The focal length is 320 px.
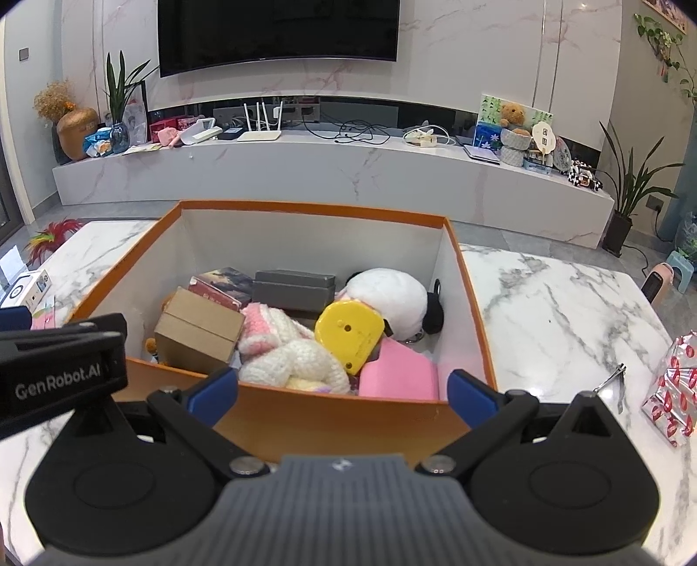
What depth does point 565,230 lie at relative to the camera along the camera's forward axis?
54.42 inches

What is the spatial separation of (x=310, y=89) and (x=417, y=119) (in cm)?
55.4

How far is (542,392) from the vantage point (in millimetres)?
308

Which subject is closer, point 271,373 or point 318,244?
point 271,373

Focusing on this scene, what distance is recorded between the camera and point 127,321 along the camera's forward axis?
274 millimetres

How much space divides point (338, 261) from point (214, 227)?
0.494 feet

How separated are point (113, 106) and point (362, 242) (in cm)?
207.9

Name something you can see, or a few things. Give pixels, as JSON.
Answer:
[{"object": "foil-wrapped parcel", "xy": [673, 392]}]

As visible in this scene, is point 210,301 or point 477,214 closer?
point 210,301

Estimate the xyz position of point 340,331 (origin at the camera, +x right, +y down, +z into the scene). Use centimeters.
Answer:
(-0.2, 2.1, 27.3)

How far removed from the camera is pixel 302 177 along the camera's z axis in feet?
4.774

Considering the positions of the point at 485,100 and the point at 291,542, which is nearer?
the point at 291,542

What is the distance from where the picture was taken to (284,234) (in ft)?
1.174

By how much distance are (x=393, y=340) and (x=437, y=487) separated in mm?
247

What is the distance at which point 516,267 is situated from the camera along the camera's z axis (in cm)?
48.7

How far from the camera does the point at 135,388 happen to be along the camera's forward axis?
0.631 feet

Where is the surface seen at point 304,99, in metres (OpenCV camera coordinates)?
(-0.189, -1.037, 1.427)

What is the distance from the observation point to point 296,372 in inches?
9.14
